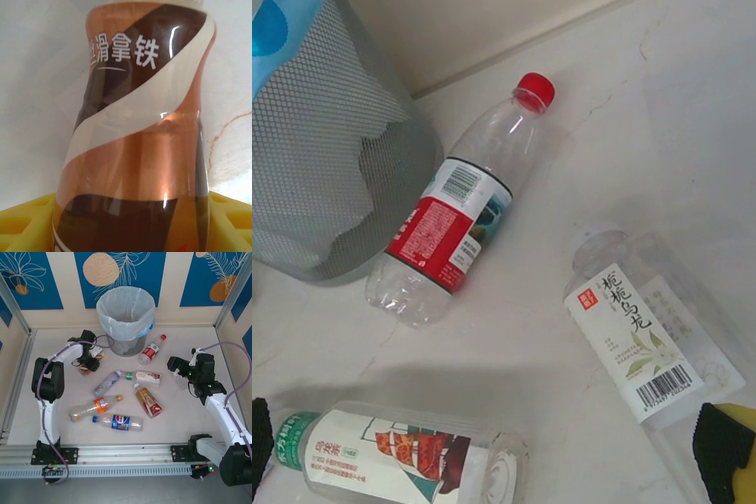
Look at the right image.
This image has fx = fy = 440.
Input: What's the along-axis gap between the gripper tips and the white-label bottle seen at [640, 334]?
Output: 11.8 centimeters
Input: pointing at the green-cap bottle seen at [390, 455]: required horizontal and vertical move
Output: Left by 5.0 centimeters, down by 13.0 centimeters
Input: my fingertips and the red-label bottle seen at [451, 211]: how far apart?
Output: 23.8 centimeters
Input: Which way is the white-label bottle seen at [640, 334] from the gripper, left or right?
Output: Right
